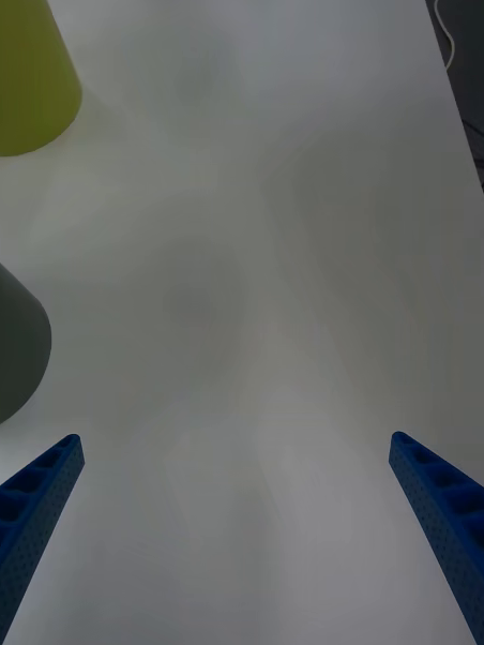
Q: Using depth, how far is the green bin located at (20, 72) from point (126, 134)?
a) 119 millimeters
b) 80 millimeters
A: a) 119 millimeters
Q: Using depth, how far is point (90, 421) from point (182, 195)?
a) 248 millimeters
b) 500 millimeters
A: a) 248 millimeters
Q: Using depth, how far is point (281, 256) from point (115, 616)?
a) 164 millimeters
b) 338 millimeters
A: b) 338 millimeters
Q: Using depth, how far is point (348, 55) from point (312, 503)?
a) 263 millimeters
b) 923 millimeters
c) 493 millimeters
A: c) 493 millimeters
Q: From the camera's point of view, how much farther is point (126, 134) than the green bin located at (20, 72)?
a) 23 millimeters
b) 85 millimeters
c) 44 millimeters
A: b) 85 millimeters
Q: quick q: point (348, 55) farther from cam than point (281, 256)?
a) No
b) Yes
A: b) Yes
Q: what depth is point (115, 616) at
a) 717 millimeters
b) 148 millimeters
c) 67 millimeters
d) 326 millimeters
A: d) 326 millimeters
